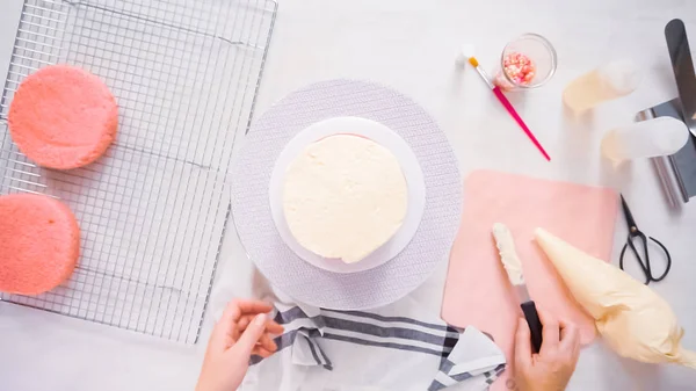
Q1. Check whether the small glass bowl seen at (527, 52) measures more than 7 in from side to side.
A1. No.

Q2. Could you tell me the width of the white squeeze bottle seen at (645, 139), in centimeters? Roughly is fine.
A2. Around 5 cm.

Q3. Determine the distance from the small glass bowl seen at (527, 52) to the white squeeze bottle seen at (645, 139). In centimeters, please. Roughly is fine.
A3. Around 19 cm.

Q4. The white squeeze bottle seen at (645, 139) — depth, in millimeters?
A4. Around 889 mm.

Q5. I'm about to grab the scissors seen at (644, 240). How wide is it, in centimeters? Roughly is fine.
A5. Around 6 cm.

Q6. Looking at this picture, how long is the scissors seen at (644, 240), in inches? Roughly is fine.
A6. Around 5 in.

